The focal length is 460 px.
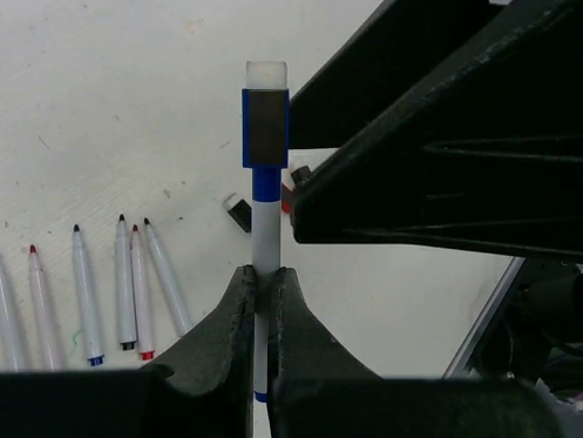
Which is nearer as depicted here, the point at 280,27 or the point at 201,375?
the point at 201,375

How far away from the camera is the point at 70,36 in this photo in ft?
1.07

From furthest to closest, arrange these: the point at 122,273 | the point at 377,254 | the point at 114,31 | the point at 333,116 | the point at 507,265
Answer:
the point at 507,265 > the point at 377,254 > the point at 114,31 > the point at 122,273 > the point at 333,116

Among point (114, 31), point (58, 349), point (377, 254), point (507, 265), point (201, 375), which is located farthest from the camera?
point (507, 265)

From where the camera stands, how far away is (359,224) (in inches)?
4.28

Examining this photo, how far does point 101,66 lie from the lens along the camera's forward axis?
332 mm

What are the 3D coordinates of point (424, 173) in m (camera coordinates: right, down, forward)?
(0.030, -0.010, 0.103)

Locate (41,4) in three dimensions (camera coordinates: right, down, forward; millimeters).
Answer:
(-180, -155, 323)

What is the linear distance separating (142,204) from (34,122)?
8.8 cm

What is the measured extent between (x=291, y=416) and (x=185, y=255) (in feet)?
0.99

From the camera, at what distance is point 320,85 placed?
0.536ft

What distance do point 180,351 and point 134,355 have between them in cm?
23.5

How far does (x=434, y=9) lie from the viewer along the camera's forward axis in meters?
0.15

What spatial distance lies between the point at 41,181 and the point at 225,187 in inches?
4.93

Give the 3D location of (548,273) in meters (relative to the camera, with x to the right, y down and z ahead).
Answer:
(0.273, 0.057, 0.479)

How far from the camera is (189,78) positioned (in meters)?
0.36

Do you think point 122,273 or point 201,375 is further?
point 122,273

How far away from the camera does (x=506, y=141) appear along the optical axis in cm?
9.8

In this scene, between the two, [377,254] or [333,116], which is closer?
[333,116]

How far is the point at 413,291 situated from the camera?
413 millimetres

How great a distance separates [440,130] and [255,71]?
5.5cm

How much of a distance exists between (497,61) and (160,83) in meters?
0.31

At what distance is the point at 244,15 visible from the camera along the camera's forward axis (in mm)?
404
